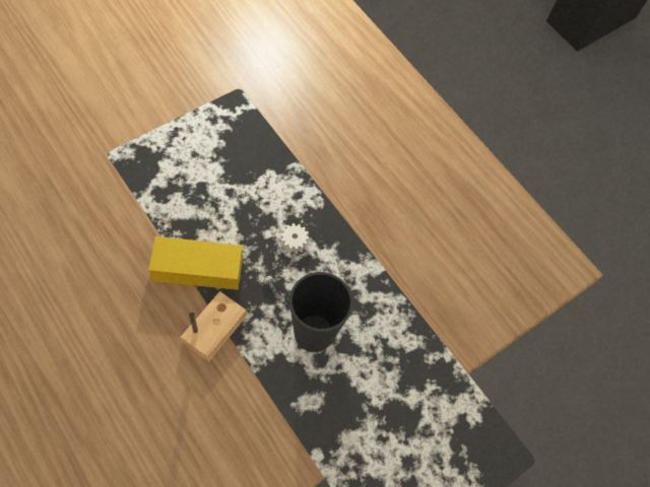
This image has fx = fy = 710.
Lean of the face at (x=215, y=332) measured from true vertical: 90 degrees
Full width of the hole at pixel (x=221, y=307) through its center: 12 mm
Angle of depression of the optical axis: 63 degrees
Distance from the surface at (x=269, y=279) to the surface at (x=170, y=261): 125 mm
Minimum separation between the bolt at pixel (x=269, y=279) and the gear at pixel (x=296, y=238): 43 mm
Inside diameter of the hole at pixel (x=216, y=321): 9 mm
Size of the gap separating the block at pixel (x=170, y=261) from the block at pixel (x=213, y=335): 13 mm
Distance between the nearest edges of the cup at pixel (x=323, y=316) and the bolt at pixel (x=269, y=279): 30 mm
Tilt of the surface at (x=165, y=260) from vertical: 90 degrees
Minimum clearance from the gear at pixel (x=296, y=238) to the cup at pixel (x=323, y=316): 84 mm
